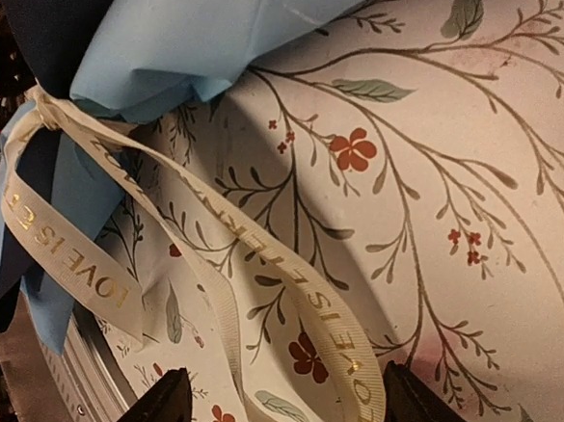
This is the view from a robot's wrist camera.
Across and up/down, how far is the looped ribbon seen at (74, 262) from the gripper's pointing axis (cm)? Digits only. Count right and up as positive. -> -8, 2
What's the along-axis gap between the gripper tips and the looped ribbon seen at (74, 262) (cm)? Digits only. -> 3
